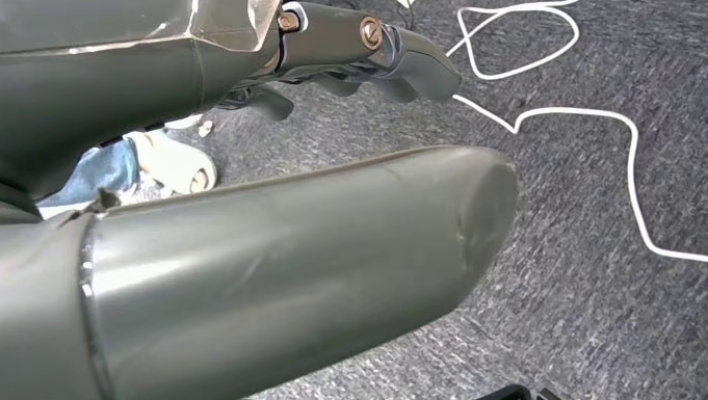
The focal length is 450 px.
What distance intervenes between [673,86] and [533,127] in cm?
18.2

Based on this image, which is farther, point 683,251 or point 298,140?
point 298,140

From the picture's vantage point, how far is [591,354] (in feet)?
1.772

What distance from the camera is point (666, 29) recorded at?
65.4 centimetres

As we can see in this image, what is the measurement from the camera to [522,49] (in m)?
0.771

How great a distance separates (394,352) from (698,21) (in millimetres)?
639

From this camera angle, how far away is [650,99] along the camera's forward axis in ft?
2.054

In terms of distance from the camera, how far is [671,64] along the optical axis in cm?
63.0

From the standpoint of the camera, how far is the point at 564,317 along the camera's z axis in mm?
571

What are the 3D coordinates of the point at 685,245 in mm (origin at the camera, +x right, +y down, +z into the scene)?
(390, 54, 535)

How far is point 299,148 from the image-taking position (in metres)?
0.968

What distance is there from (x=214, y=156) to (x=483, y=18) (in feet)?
2.291

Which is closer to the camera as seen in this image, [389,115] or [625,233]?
[625,233]

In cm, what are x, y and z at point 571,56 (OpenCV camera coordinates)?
(34.5, -22.8, 71.6)

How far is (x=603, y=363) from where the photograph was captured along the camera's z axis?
530 millimetres

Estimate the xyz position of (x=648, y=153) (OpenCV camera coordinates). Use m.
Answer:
(0.388, -0.062, 0.598)

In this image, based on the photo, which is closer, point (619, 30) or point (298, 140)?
point (619, 30)

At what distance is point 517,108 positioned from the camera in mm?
729

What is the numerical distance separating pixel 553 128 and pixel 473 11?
320mm

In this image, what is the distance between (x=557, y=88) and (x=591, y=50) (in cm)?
7.9

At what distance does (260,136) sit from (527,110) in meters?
0.605
